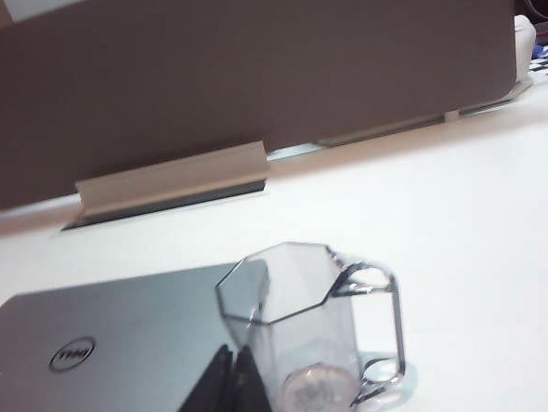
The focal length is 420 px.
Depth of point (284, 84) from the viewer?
703 mm
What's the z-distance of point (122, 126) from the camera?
770 mm
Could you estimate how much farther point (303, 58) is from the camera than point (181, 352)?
332 mm
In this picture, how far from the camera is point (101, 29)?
693 mm
